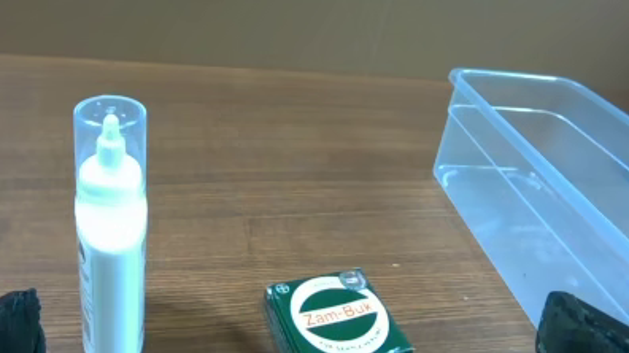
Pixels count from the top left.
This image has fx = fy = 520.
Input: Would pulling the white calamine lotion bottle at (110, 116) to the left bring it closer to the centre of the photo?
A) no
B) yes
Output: A
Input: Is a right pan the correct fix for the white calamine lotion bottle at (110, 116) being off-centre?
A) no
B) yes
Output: A
